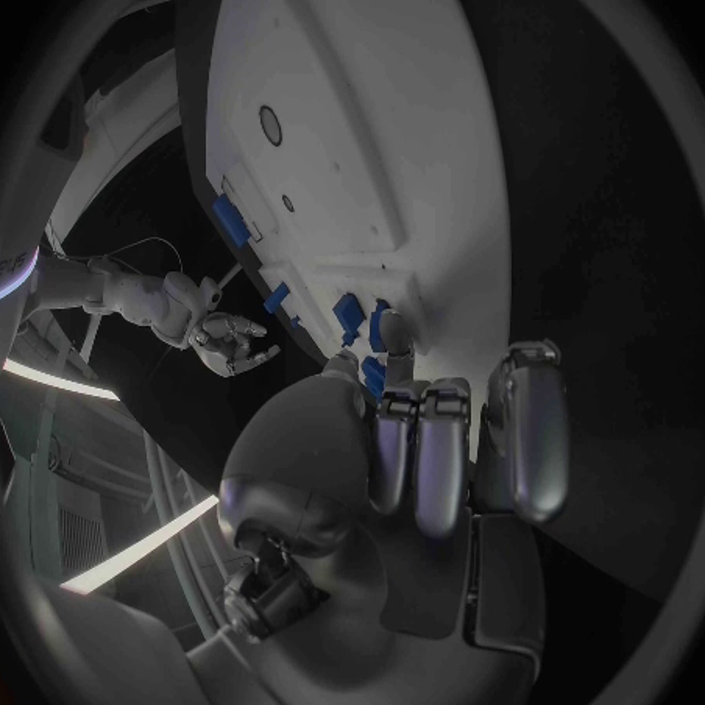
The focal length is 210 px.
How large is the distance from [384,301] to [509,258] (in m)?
0.081

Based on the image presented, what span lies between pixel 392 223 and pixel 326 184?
0.043 meters

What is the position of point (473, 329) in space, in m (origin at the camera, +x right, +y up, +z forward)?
(0.067, 0.010, 0.107)

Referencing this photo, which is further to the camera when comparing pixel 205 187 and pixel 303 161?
pixel 205 187

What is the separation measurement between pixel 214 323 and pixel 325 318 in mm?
239

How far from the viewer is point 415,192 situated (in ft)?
0.263

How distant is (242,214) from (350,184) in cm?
17.9

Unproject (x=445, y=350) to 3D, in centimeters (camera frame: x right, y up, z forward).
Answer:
(6.3, 0.2, 13.8)

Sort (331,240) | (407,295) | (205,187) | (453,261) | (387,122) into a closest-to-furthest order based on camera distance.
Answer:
(387,122), (453,261), (407,295), (331,240), (205,187)

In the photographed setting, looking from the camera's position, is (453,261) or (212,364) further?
(212,364)

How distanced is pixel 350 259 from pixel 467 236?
0.307 feet

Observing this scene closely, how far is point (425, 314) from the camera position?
0.426ft

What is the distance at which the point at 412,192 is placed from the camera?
0.266 ft

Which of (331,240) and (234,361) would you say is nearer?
(331,240)

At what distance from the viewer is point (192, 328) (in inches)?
14.34

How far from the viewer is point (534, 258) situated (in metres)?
0.060

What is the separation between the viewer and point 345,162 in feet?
0.280

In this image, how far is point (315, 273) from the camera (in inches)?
7.68

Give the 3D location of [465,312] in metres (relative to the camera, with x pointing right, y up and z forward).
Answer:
(0.060, 0.017, 0.104)

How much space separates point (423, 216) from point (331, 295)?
0.424ft

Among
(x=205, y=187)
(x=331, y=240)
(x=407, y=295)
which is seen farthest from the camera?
(x=205, y=187)

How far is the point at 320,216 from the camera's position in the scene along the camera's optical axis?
0.421 ft

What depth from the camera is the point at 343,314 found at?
166 mm
